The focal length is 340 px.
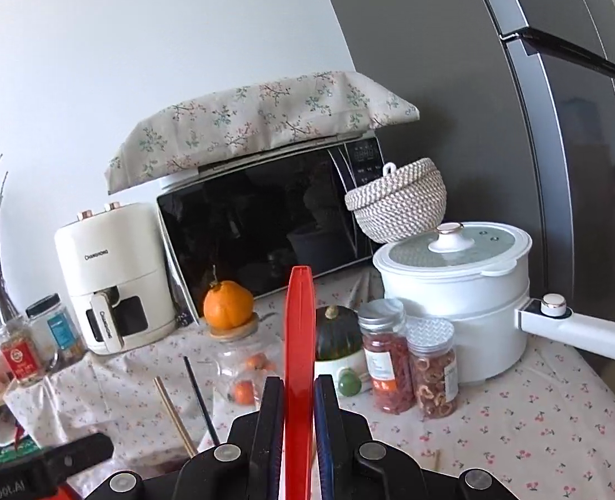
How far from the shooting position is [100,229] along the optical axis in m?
0.580

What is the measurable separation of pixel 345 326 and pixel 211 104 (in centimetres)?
43.8

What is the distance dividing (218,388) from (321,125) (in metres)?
0.525

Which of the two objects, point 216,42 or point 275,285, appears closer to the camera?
point 275,285

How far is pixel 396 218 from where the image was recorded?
508 millimetres

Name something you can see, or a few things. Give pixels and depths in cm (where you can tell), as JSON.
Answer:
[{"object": "red plastic utensil", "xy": [300, 331], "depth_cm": 12.5}, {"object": "black chopstick", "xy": [199, 398]}, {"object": "wooden chopstick", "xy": [176, 419], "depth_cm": 24.6}]

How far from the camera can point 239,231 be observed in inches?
24.17

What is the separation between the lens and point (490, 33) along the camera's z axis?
47.7 centimetres

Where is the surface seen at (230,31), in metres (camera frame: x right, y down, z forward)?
(-0.218, -0.653, 0.845)

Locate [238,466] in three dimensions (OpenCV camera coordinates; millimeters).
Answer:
(-16, 51, 68)

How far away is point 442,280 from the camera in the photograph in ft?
1.228

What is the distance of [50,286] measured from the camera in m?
0.760

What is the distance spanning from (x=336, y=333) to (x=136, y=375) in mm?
431

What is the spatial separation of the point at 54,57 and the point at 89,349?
85.3 cm

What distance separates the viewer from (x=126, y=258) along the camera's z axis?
61.0cm

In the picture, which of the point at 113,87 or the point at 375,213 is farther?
the point at 113,87

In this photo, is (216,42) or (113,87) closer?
(113,87)

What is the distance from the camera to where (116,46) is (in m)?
0.749
